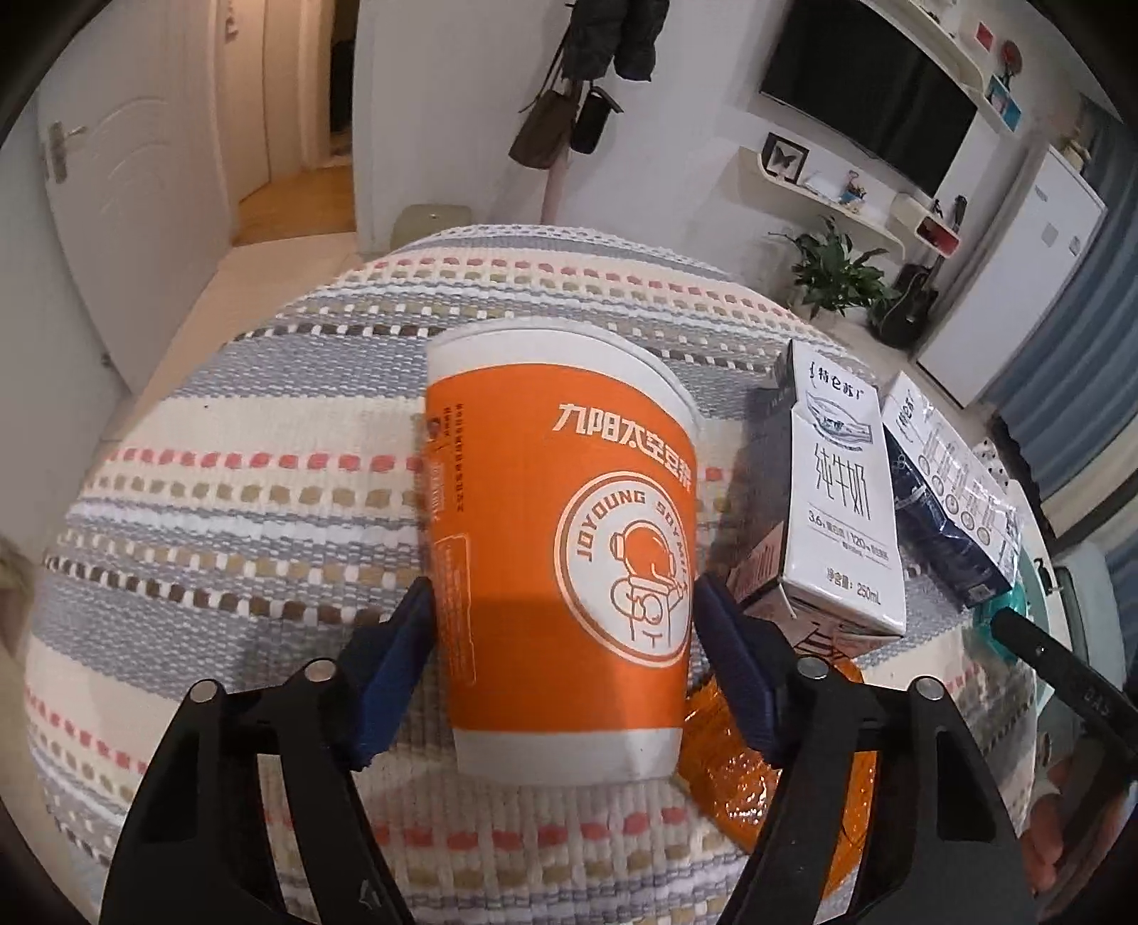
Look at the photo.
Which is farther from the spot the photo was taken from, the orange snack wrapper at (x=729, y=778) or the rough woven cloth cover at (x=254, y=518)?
Farther: the rough woven cloth cover

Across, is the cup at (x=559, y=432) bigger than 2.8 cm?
yes

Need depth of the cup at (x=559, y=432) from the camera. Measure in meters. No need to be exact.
I'd estimate 0.10 m.

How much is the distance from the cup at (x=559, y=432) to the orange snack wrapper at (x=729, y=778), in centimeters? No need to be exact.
12 cm

